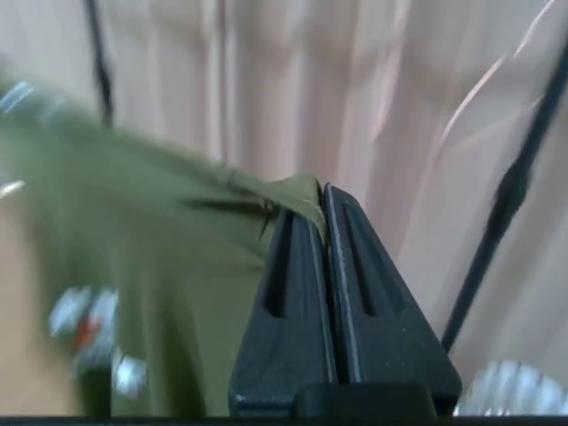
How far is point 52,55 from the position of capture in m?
1.02

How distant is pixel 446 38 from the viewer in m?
0.68

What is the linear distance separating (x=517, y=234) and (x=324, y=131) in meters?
0.47

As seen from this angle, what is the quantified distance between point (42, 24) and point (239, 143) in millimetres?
583

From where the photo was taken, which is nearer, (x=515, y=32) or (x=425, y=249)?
(x=515, y=32)

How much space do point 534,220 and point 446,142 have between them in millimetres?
254

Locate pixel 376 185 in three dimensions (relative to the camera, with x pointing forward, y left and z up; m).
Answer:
(0.879, -0.213, 0.064)

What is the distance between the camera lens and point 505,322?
92.8cm

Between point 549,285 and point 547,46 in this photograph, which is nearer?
point 547,46

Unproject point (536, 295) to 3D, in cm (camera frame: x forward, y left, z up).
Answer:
(88.7, -59.3, -19.3)

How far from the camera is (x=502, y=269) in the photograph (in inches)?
34.62

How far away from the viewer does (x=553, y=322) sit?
0.91m

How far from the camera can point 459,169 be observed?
789 millimetres

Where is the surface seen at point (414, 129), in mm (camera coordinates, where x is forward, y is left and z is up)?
(780, -267, 170)

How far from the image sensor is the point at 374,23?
0.70m

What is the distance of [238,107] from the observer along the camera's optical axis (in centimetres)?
89.9

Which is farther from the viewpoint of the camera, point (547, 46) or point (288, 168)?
point (288, 168)

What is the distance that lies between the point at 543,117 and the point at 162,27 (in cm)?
76.9

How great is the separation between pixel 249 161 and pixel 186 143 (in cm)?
17.9

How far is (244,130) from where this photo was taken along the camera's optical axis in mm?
929

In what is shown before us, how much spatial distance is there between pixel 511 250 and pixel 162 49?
2.994ft
